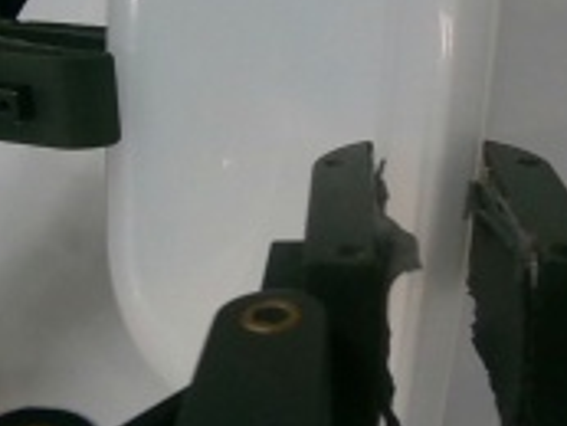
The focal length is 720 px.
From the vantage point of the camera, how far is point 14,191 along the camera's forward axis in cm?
41.1

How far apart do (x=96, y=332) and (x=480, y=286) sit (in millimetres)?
247

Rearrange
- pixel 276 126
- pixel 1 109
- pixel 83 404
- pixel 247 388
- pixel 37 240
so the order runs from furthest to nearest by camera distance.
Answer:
pixel 37 240 > pixel 83 404 > pixel 1 109 > pixel 276 126 > pixel 247 388

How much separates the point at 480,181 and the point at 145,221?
11.2 centimetres

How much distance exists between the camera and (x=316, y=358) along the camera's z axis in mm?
62

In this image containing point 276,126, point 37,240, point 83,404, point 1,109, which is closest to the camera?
point 276,126

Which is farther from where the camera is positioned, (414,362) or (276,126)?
(276,126)

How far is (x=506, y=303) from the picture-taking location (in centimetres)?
7.7

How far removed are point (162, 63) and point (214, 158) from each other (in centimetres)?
2.8

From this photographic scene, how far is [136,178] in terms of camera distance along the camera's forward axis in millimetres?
191

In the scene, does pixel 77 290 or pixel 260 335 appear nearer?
pixel 260 335

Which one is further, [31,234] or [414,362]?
[31,234]

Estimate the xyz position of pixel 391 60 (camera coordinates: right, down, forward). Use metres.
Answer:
(0.015, -0.022, 0.099)

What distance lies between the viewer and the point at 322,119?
0.420ft

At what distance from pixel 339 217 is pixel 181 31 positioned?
0.328 ft

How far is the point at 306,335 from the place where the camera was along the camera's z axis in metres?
0.065

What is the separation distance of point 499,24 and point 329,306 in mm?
51

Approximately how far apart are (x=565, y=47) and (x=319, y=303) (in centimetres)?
7.8

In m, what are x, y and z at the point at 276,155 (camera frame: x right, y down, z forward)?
(-0.001, -0.012, 0.144)

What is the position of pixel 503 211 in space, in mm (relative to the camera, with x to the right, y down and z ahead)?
(26, 0, 83)

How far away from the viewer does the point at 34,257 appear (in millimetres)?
370

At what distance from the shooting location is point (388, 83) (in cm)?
10.0

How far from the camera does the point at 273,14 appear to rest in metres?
0.137
